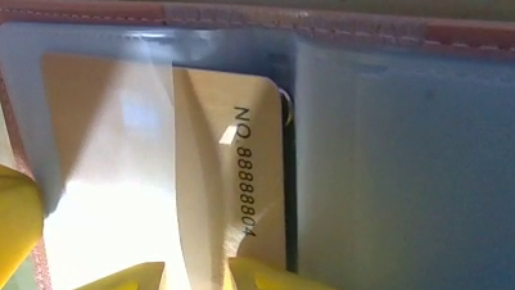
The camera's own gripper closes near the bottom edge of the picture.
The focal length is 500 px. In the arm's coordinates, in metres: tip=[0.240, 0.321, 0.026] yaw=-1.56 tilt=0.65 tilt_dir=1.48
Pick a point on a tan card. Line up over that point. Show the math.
Tan card: pixel (224, 166)
Going straight down, the gripper lands at: (214, 267)
Gap right in the picture ≈ 0.001 m
Gap up in the picture ≈ 0.023 m
Picture right, in the arm's axes = (cos(yaw), sin(yaw)) = (cos(-1.56), sin(-1.56)) = (0.011, -1.000)
Picture up, in the arm's axes = (-sin(yaw), cos(yaw)) = (1.000, 0.011)
Move = gap right × picture right + gap up × picture up = 0.001 × (0.011, -1.000) + 0.023 × (1.000, 0.011) = (0.023, -0.001) m
Target = tip + move = (0.240, 0.321) + (0.023, -0.001) = (0.263, 0.320) m
Length of the move = √(0.023² + (-0.001)²) = 0.023 m
Lined up already (within 0.02 m)? 0.023 ≥ 0.02, so no
